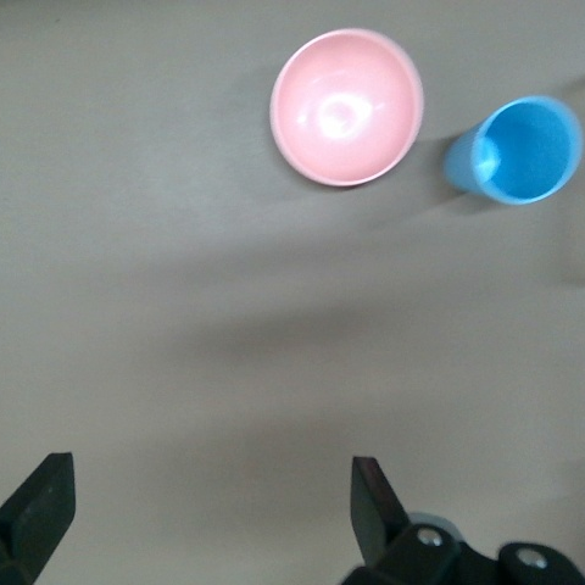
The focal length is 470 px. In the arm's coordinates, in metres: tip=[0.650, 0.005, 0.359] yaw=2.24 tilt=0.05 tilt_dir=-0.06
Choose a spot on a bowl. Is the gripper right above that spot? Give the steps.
Bowl: at (346, 106)
Where the gripper would land: (246, 298)
Gap right in the picture ≈ 0.103 m
Gap up in the picture ≈ 0.195 m
Picture right, in the arm's axes = (cos(yaw), sin(yaw)) = (cos(2.24), sin(2.24)) = (-0.620, 0.784)
Picture up, in the arm's axes = (-sin(yaw), cos(yaw)) = (-0.784, -0.620)
Move = gap right × picture right + gap up × picture up = 0.103 × (-0.620, 0.784) + 0.195 × (-0.784, -0.620) = (-0.217, -0.040) m
Target = tip + move = (0.650, 0.005) + (-0.217, -0.040) = (0.433, -0.035) m
Length of the move = √((-0.217)² + (-0.040)²) = 0.221 m
Lined up (within 0.02 m)? 0.221 ≥ 0.02, so no
